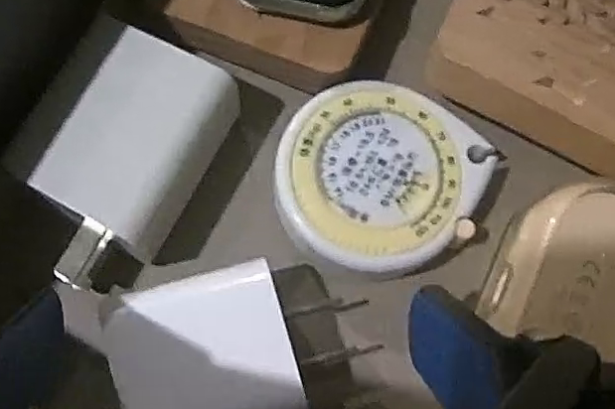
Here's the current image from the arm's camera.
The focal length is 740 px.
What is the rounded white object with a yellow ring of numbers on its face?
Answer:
It is a tape measure.
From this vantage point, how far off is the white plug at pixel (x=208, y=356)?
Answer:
6.4 in.
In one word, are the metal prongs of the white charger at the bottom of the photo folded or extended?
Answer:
Extended
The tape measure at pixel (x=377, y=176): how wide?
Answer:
2.2 in.
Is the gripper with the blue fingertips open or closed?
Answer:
The gripper is open.
